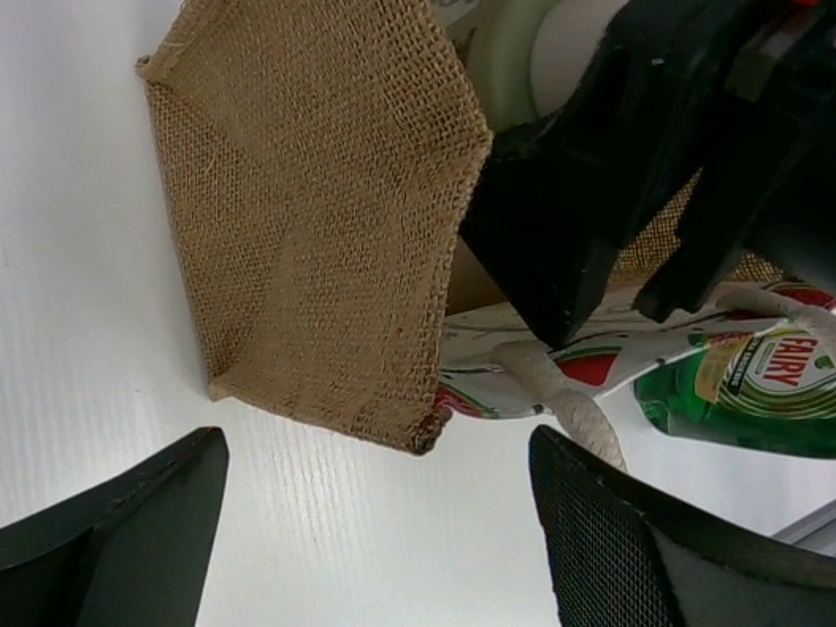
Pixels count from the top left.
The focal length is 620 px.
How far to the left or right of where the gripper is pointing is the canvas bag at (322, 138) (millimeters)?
Left 14 millimeters
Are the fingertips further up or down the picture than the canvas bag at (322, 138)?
Down
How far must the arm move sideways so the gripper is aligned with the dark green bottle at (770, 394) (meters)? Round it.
Right 0.22 meters
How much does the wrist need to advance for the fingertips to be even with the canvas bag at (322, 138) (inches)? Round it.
3 inches
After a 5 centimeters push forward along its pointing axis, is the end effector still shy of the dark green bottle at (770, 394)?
Yes
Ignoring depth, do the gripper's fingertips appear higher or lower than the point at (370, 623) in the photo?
Higher
